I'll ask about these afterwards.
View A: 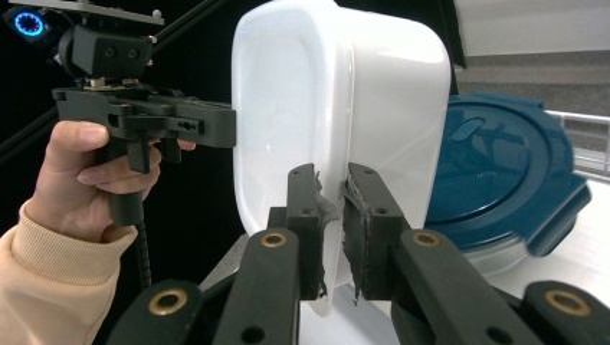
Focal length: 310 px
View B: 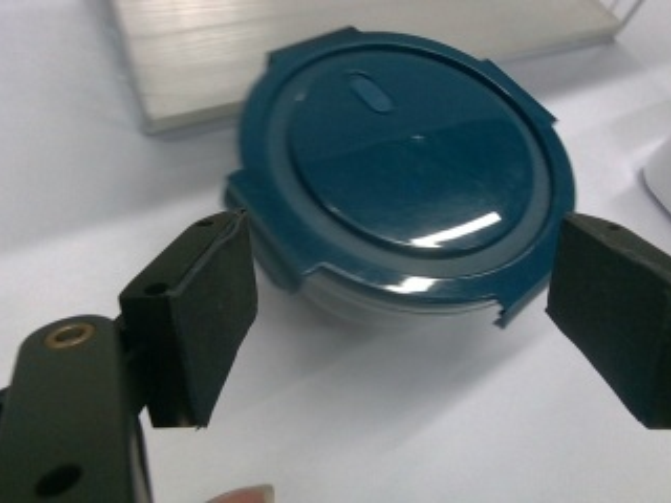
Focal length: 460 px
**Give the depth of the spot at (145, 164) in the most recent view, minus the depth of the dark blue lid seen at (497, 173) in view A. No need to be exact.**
2 in.

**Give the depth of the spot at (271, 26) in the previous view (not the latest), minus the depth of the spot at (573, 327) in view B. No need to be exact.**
2 in.

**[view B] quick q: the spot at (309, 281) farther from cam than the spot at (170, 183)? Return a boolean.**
False

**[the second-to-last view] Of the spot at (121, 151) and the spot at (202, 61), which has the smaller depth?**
The spot at (121, 151).

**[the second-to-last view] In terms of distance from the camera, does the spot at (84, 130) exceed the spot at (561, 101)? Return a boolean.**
False

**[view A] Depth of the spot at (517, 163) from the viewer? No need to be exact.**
Roughly 7 in.

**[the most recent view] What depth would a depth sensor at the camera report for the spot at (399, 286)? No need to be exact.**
Roughly 6 in.

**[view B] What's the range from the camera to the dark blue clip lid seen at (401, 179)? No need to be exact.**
Roughly 7 in.

